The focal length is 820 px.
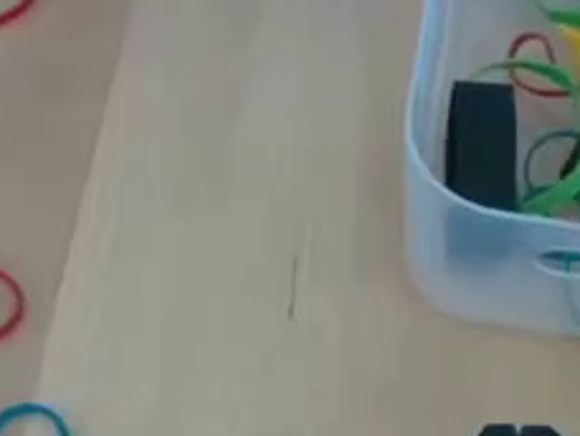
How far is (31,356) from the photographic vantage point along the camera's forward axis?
265 mm

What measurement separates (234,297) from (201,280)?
13mm

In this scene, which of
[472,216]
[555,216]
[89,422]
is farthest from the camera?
[555,216]

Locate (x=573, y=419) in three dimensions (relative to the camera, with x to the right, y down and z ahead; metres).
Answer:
(0.090, 0.064, 0.247)

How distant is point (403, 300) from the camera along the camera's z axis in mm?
271

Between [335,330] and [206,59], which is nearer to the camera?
[335,330]

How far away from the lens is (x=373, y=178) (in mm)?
295

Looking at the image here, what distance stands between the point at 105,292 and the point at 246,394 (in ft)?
0.189

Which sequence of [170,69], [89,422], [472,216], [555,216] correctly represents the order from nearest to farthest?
[472,216]
[89,422]
[555,216]
[170,69]

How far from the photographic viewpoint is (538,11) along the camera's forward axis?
1.091 ft

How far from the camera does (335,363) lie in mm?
260

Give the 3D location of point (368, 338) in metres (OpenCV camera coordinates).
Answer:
(0.026, 0.039, 0.264)

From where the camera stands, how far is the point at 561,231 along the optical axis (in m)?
0.198

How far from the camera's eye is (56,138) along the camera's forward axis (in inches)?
12.05

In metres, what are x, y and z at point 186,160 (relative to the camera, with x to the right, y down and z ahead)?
(-0.035, -0.019, 0.300)

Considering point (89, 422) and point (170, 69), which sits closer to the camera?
point (89, 422)

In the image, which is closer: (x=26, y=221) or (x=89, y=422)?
(x=89, y=422)

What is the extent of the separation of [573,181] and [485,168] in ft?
0.105

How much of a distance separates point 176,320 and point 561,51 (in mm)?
181

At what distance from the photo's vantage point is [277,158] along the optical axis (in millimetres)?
300

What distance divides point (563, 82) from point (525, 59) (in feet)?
0.058

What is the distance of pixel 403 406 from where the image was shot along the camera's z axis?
0.252 m

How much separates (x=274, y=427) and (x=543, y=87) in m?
0.165
